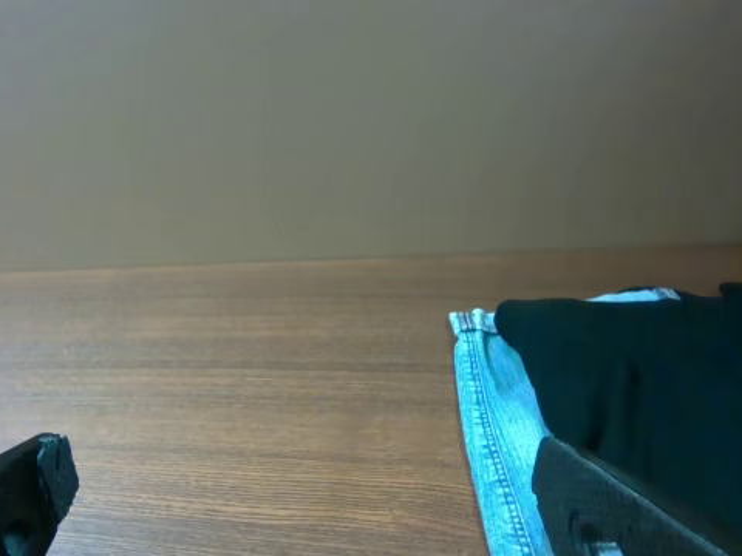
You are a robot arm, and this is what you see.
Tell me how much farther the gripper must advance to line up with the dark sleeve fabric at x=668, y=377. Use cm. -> around 21.3 centimeters
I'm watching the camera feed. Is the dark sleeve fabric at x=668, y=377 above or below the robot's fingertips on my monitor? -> above
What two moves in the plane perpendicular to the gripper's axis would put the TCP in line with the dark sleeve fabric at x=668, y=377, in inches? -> right 9.8 inches and down 5.3 inches
